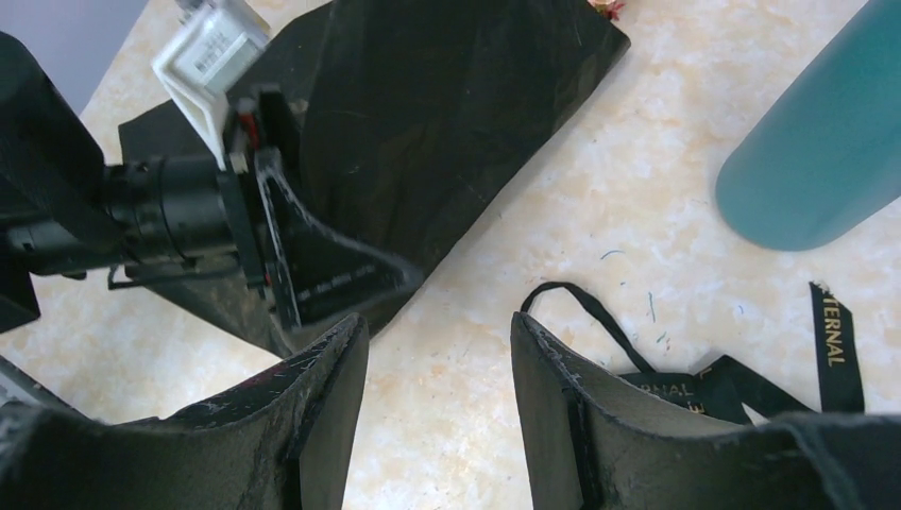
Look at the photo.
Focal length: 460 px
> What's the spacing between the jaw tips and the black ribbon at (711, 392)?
about 279 millimetres
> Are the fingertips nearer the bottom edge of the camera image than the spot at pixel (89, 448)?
no
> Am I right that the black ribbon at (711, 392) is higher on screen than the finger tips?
no
